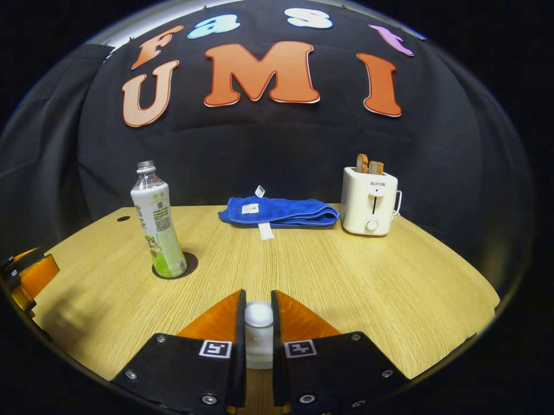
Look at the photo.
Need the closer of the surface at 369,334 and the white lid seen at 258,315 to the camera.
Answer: The white lid seen at 258,315.
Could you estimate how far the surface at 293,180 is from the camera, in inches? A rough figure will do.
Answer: 27 in.
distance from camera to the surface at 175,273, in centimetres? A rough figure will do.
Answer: 26 cm.
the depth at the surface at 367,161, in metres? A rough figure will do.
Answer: 0.50 m.
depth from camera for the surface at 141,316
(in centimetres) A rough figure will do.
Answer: 16 cm.
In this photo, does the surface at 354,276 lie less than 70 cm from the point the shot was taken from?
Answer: Yep.
